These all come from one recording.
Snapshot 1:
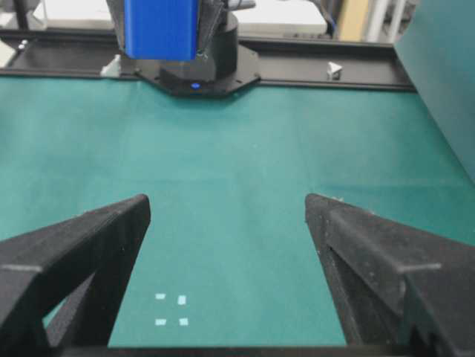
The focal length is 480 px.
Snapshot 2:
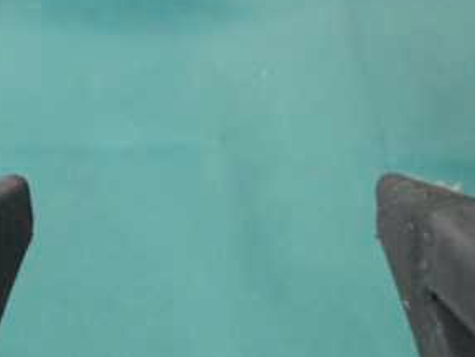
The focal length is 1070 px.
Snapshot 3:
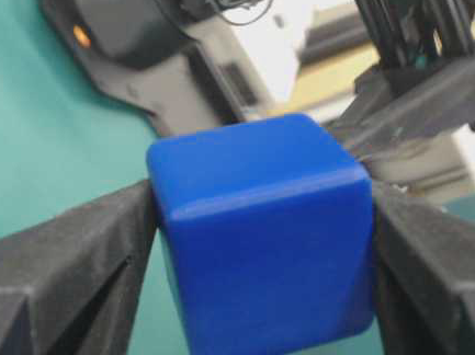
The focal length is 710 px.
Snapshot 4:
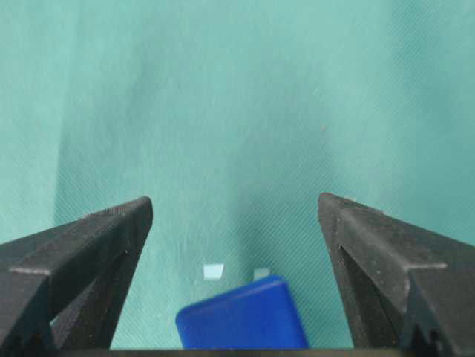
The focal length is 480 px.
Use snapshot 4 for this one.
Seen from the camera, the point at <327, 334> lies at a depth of twenty centimetres.
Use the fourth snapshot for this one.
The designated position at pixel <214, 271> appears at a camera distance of twenty-one centimetres.
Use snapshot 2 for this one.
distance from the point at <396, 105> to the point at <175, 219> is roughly seventeen centimetres
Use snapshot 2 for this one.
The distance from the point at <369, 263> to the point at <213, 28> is twenty-one centimetres.
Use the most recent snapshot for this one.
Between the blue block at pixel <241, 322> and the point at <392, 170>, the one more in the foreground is the blue block at pixel <241, 322>.
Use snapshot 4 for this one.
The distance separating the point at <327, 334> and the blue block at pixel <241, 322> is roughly five centimetres.
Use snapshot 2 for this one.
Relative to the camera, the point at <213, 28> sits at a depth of sixty-six centimetres.
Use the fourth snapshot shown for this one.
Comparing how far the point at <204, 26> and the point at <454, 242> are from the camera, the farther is the point at <204, 26>.
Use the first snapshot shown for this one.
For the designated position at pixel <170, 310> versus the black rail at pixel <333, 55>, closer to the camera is the designated position.
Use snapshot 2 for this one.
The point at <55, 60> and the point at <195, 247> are seventeen centimetres apart.
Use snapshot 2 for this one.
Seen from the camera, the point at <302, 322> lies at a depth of forty-nine centimetres.
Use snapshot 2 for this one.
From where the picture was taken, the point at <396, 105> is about sixty-two centimetres away.
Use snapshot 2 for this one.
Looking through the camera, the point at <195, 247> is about fifty-two centimetres away.
